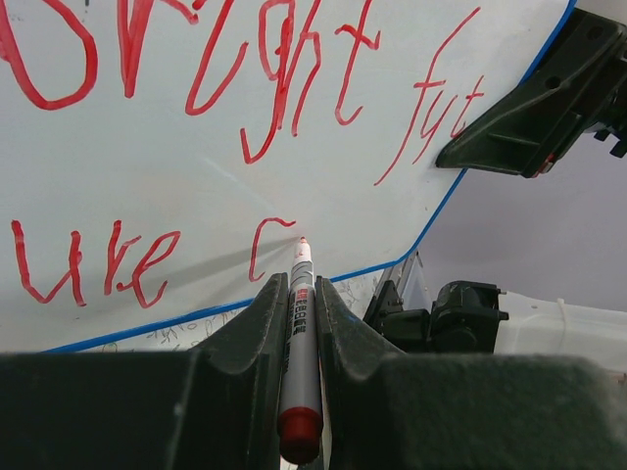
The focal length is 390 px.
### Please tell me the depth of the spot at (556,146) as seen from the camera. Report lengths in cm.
25.8 cm

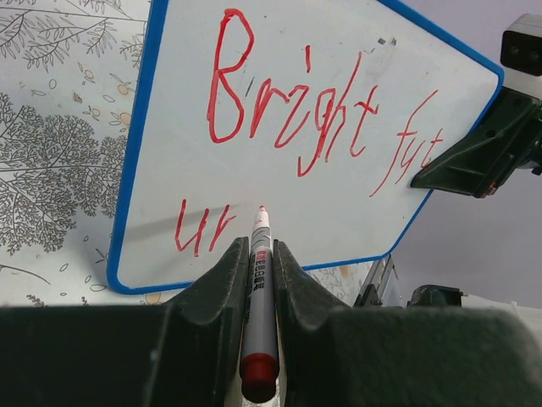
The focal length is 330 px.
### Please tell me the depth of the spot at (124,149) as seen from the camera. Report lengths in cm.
24.0 cm

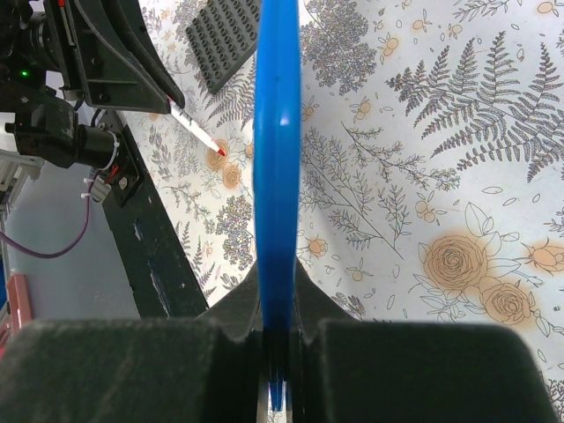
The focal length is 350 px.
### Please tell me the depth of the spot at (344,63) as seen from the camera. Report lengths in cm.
33.2 cm

